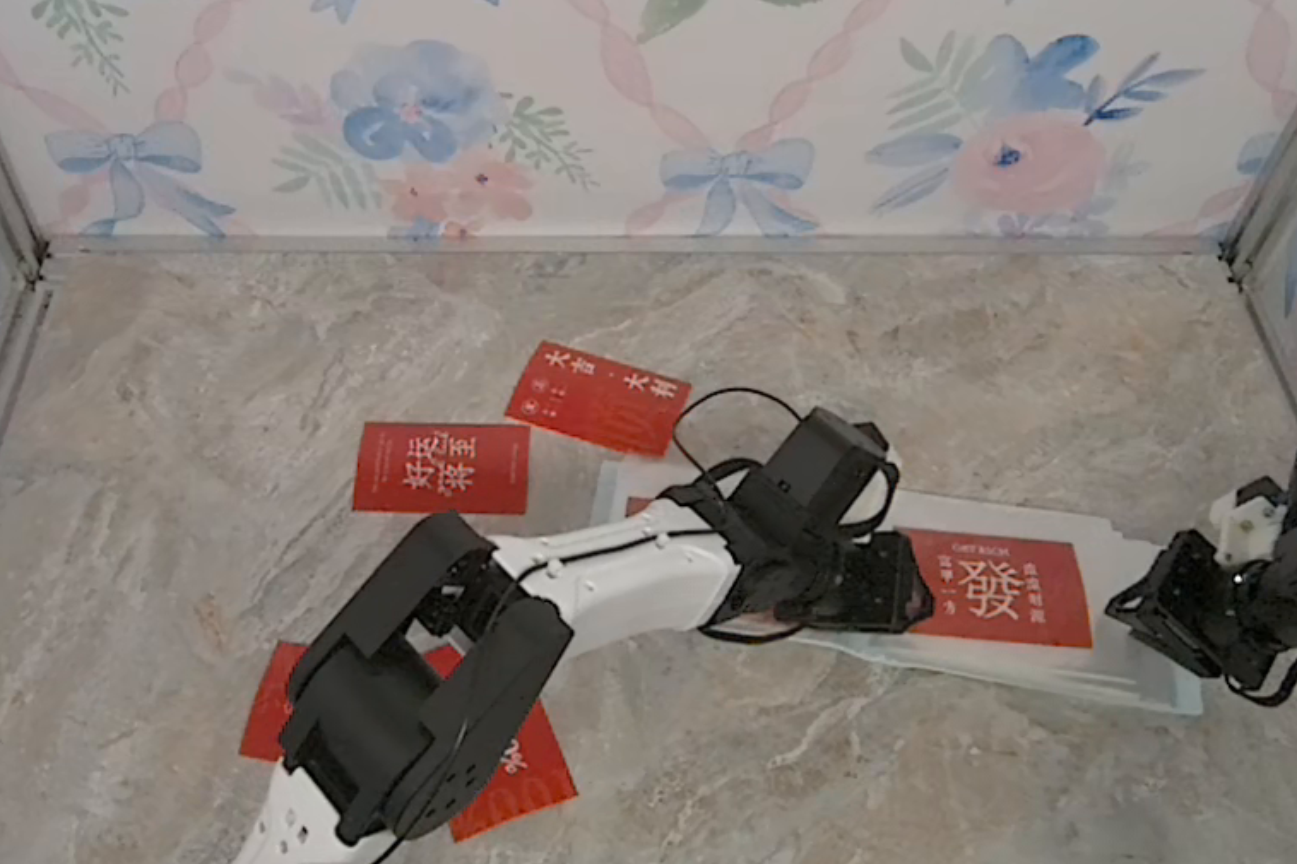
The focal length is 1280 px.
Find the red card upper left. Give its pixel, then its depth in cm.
(396, 461), 106.5 cm
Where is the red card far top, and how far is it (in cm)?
(598, 397), 111.4 cm
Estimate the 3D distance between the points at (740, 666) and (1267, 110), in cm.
70.6
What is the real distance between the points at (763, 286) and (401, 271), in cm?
34.5
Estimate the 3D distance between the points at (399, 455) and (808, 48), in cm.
49.4
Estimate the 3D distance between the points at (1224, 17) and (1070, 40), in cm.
12.3
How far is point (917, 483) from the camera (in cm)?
106.2
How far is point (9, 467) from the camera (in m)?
1.09
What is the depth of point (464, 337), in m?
1.16
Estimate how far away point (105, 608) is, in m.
0.99
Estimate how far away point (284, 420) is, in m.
1.10
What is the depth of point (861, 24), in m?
1.09
